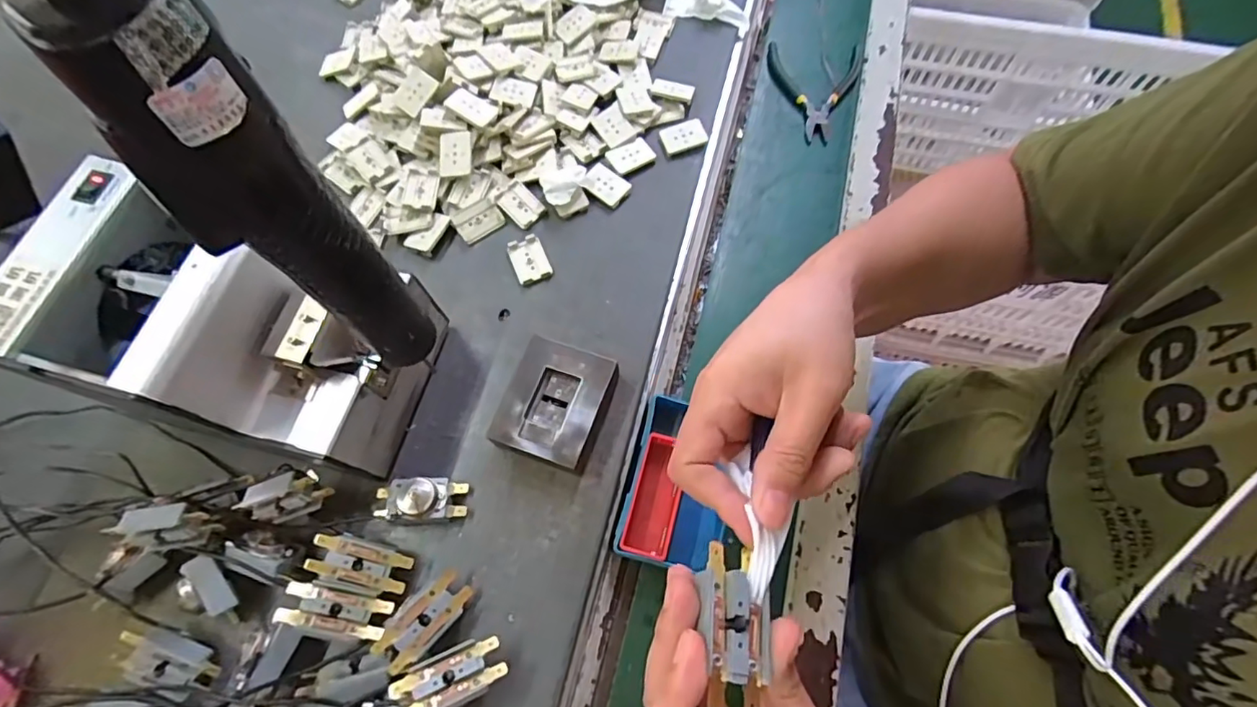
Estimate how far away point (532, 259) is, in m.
0.46
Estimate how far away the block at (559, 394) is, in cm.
40.1
